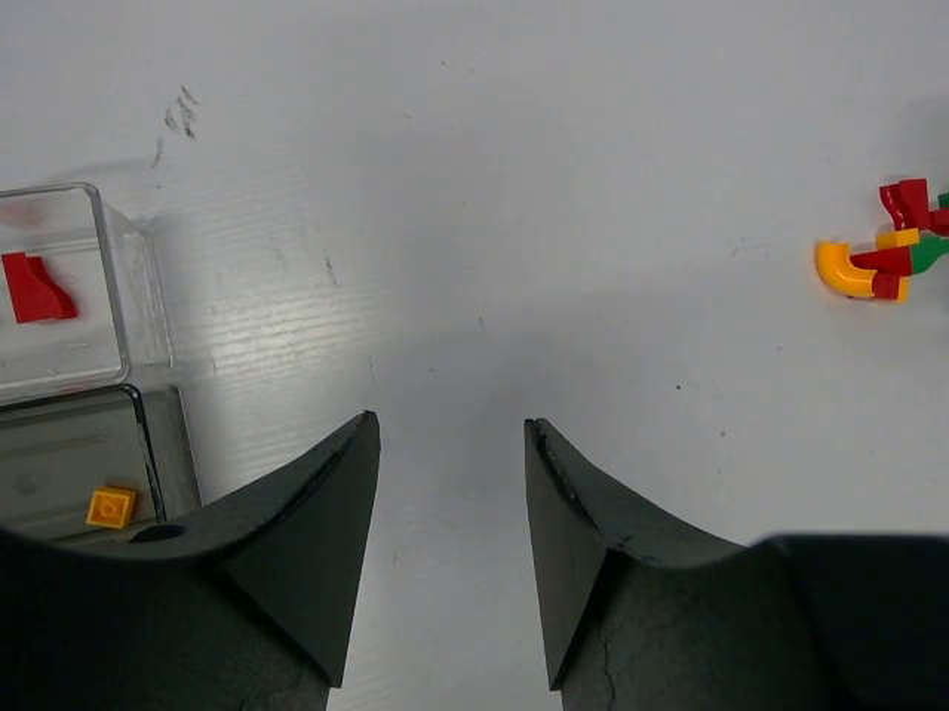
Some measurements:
Which half of a non-mirrored copy of this photo contains the red brick at x=37, y=286, right or left?
[A] right
[B] left
B

Would moving the gripper right in the camera's view bring it closer to the red brick at x=37, y=286?
[A] yes
[B] no
B

Would at least one of these be false in the camera view: 'the orange brick at x=111, y=508 is right of the gripper', 'the gripper is left of the orange brick at x=111, y=508'?
[A] no
[B] yes
B

If the left and right halves of the photo were swapped, would the orange brick at x=111, y=508 end up in the left half?
[A] yes
[B] no
B

If the photo is cropped starting at the lower edge, would the red brick at x=37, y=286 be removed before the orange brick at x=111, y=508?
[A] yes
[B] no
B

